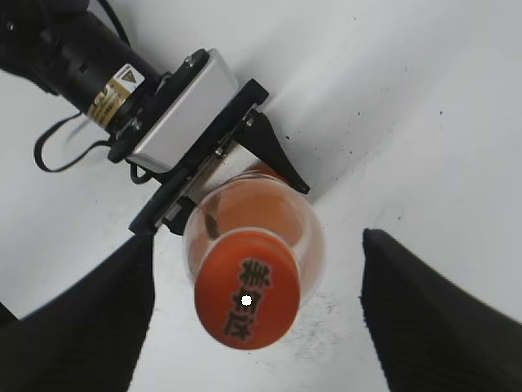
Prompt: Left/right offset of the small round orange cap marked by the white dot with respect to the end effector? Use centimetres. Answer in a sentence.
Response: The side-to-side move that centers the gripper on the small round orange cap marked by the white dot is 0.4cm to the left.

